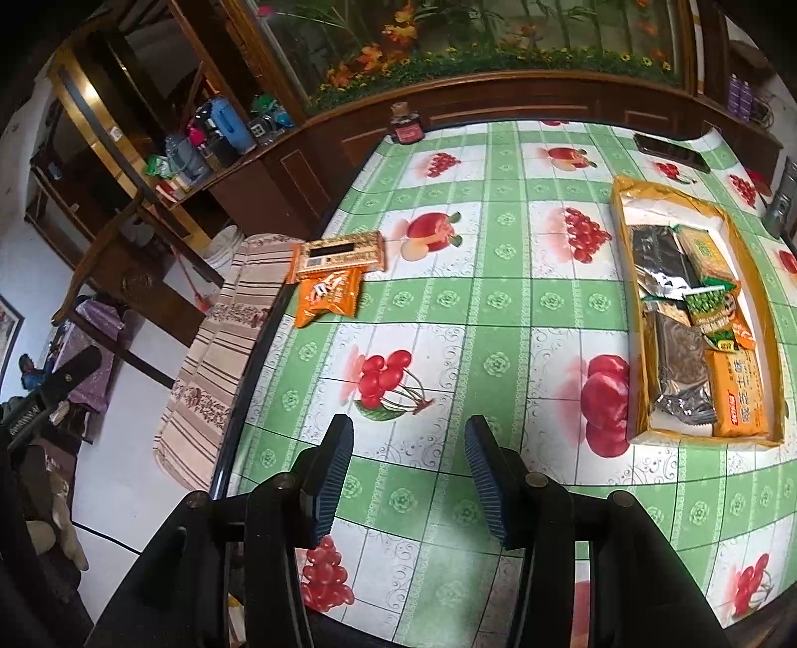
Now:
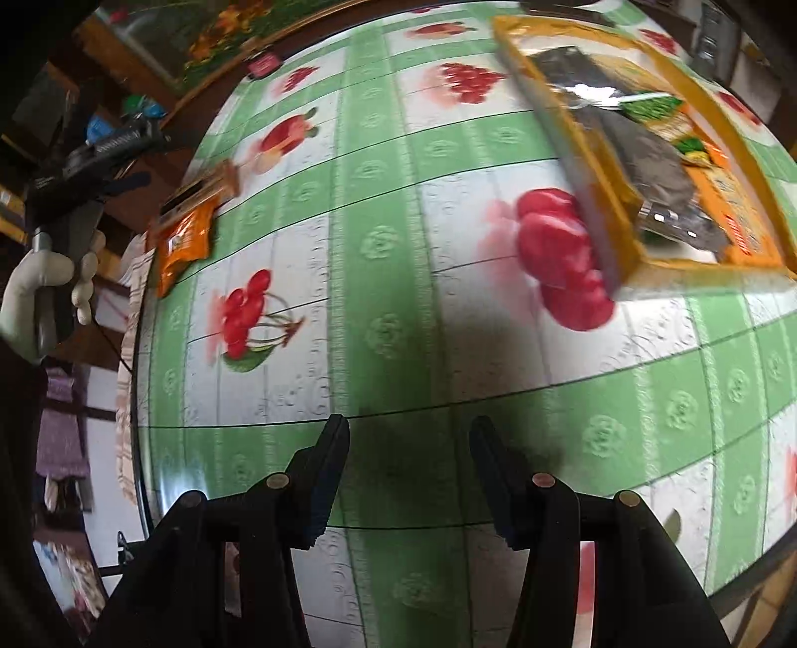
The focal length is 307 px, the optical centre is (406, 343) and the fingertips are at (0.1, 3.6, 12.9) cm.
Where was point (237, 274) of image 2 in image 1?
[379, 342]
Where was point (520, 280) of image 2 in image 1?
[577, 417]
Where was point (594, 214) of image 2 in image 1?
[635, 382]
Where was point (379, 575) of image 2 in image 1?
[431, 579]
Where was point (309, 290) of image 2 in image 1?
[441, 381]
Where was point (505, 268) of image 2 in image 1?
[571, 407]
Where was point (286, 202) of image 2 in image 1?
[430, 301]
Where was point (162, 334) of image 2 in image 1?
[290, 358]
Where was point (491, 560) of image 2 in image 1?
[508, 581]
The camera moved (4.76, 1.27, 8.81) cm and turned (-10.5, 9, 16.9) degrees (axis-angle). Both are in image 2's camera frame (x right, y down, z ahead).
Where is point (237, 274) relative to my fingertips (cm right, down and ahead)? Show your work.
Match in image 1: (379, 342)
Lens distortion: too large to triangulate
Depth by eye ≈ 20.1 cm
Right of the camera ≈ -12.7 cm
Down from the camera ≈ -5.2 cm
From the fingertips = (right, down, depth) − fingertips = (-12.7, -5.2, 20.1) − (0.1, 3.6, 12.9) = (-12.8, -8.8, 7.2) cm
Is that point where the fingertips would close? no
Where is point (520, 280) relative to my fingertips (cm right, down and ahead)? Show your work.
Match in image 1: (577, 417)
Lens distortion: too large to triangulate
Depth by eye ≈ 14.2 cm
Right of the camera ≈ 5.6 cm
Down from the camera ≈ -3.1 cm
From the fingertips = (right, down, depth) − fingertips = (5.6, -3.1, 14.2) − (0.1, 3.6, 12.9) = (5.5, -6.7, 1.3) cm
Is that point where the fingertips would close? no
